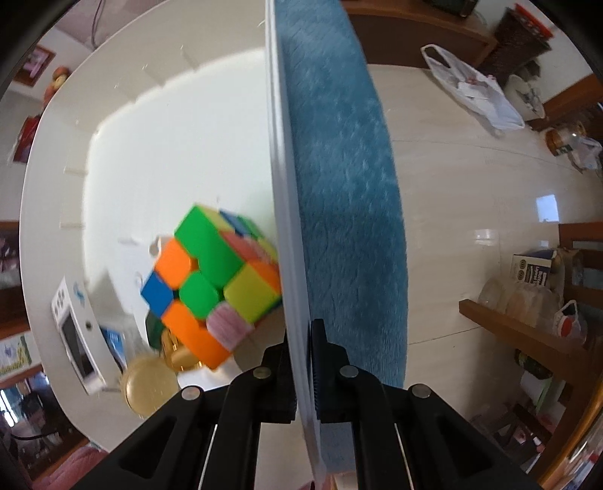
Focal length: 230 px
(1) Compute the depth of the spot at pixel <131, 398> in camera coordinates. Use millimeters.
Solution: 115
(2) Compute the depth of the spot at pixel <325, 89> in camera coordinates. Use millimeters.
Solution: 129
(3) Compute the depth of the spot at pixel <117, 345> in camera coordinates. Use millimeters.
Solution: 129
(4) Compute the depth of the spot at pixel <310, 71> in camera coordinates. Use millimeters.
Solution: 128
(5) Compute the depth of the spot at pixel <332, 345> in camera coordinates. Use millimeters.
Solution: 95
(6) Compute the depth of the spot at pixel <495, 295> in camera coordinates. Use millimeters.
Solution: 721
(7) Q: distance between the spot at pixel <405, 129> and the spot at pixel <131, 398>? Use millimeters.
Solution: 1040
